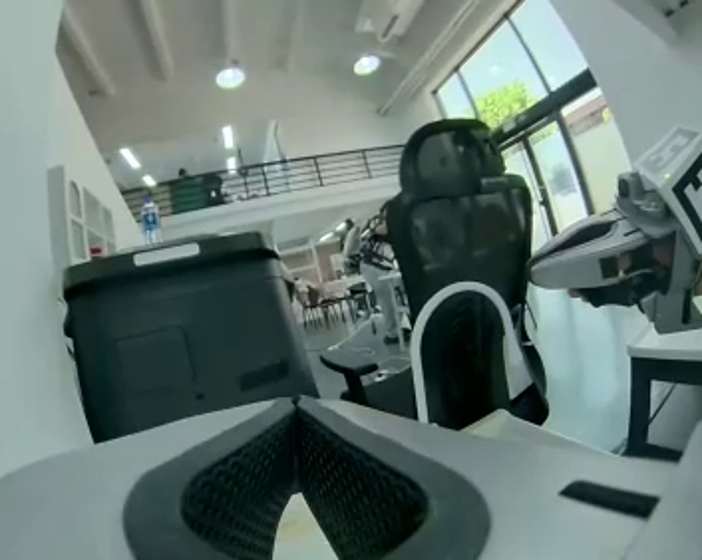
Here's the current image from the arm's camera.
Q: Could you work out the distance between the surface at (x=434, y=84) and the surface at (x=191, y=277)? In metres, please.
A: Around 6.789 metres.
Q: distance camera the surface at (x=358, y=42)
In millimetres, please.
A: 4836 millimetres, roughly.
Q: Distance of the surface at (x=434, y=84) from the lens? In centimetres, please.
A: The surface at (x=434, y=84) sits about 558.7 centimetres away.
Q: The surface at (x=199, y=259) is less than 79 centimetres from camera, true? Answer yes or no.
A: Yes.
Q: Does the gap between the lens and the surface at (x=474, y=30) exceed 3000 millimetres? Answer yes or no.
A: Yes.
